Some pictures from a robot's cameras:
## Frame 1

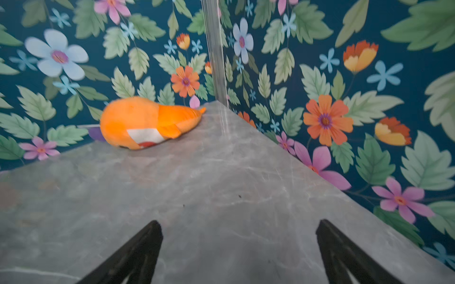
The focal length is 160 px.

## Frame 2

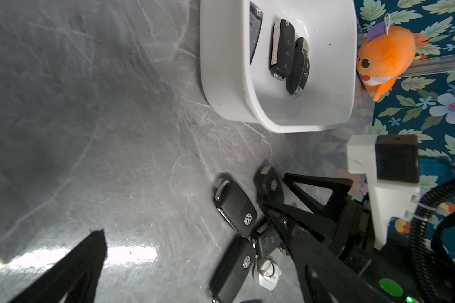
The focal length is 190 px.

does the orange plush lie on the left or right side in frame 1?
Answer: left
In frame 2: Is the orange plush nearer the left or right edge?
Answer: right
